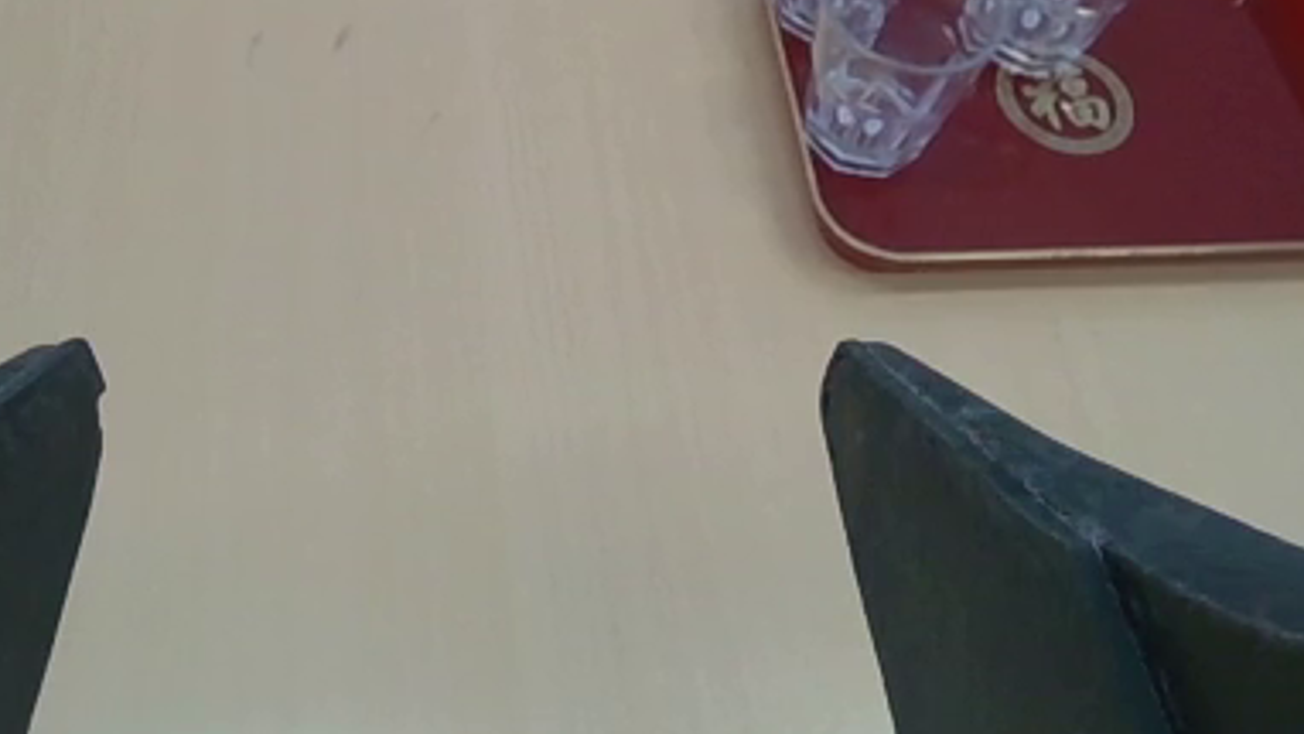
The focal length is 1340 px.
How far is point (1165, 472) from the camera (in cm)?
44.3
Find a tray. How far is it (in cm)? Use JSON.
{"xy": [1223, 128], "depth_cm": 52.7}
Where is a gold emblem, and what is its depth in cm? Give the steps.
Location: (1076, 110)
Opposite edges: (1001, 107), (1131, 107)
Span in the image = 1131 - 1001 = 130 px
Physical span ≈ 5.4 cm
Depth = focal length · physical span / span in the image = 1340 · 5.4 / 130 = 55.7 cm
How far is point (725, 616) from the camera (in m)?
0.407
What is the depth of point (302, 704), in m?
0.385
